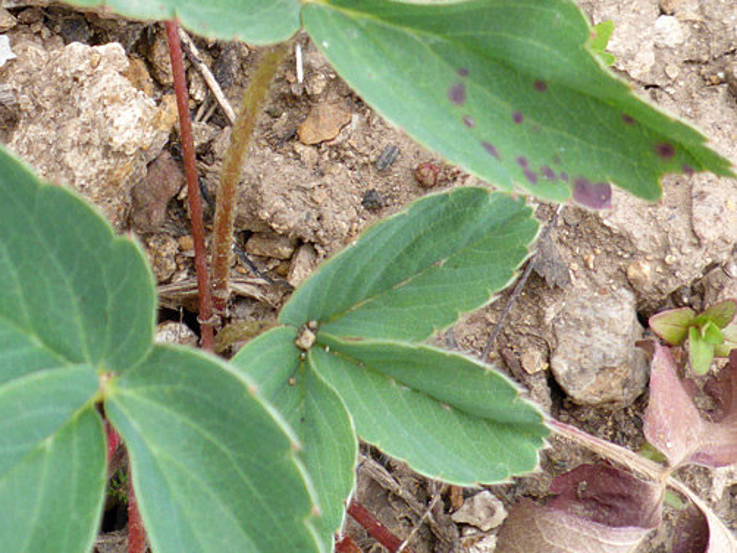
- distance from camera to the reddish stem seen at column 193, row 188: 0.143 metres
- d(the reddish stem seen at column 193, row 188, the purple-tinged leaf seen at column 568, row 543): 0.049 metres
